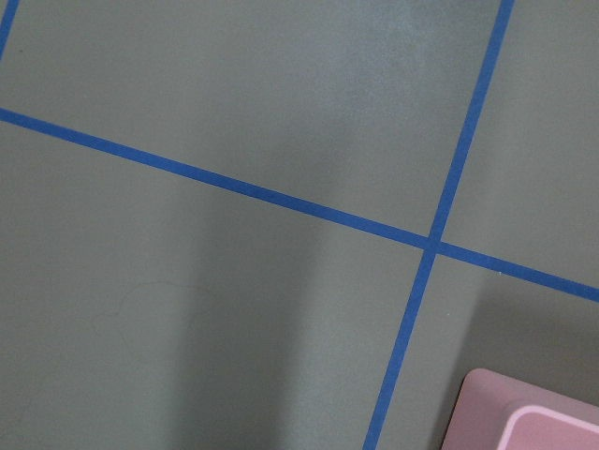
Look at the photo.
From the lens, the point at (115, 172) is about 14.2 inches away.
In camera coordinates, the point at (570, 379) has a depth of 13.0 inches.
Measured in 3D, the distance from the point at (236, 356) to the point at (532, 374) is 9.1 inches.
The point at (347, 430) lies at roughly 13.5 inches from the camera.
Seen from the camera, the point at (391, 112) lies at a depth of 13.5 inches.
The distance between the lens and the point at (83, 142) is 14.2 inches.
The distance of the point at (347, 430) from the point at (391, 112) is about 10.0 inches.
The estimated distance from the point at (570, 379) to the point at (115, 172) is 15.6 inches.
